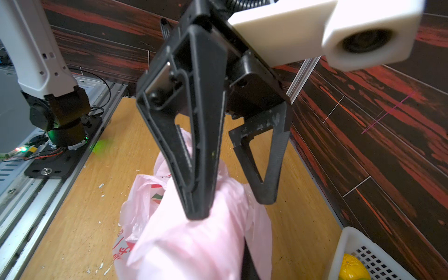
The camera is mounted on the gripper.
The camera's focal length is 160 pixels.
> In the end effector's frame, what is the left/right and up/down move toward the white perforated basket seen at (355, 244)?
Correction is 285mm right and 268mm down.
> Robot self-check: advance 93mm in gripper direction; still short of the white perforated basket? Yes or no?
Yes
